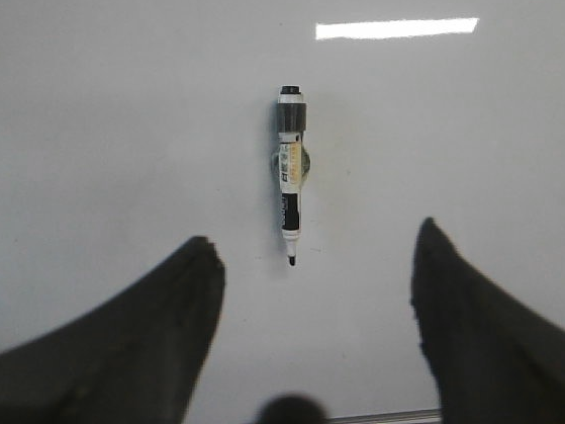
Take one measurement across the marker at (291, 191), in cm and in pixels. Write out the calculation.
Physical span ≈ 13.6 cm
Edge pixels: (291, 86), (291, 264)
Span in the image = 264 - 86 = 178 px
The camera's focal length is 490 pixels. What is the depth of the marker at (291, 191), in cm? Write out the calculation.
Depth = focal length · physical span / span in the image = 490 · 13.6 / 178 = 37.4 cm
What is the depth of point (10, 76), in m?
0.37
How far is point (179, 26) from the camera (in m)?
0.37
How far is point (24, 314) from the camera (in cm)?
40.1
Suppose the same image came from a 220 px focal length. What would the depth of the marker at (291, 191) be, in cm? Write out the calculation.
Depth = focal length · physical span / span in the image = 220 · 13.6 / 178 = 16.8 cm
